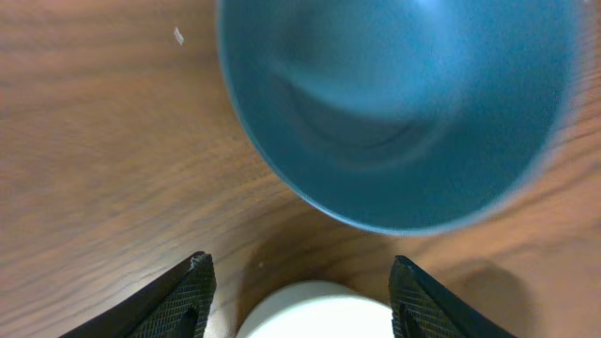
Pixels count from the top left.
| Vertical direction from the tool axis to the dark blue bowl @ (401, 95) in wrist view | Up |
| lateral correction for the dark blue bowl | 64 mm to the right |
| the dark blue bowl along-axis offset from fingertips | 119 mm |
